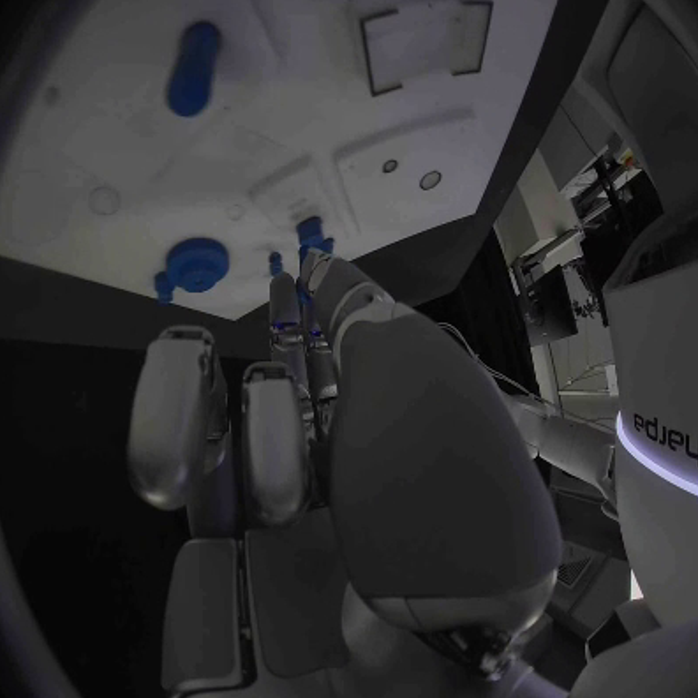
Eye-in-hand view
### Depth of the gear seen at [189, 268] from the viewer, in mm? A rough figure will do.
183 millimetres.

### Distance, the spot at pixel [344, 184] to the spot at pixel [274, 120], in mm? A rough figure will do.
Best guess: 77 millimetres.

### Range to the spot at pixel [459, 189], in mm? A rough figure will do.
About 226 millimetres.

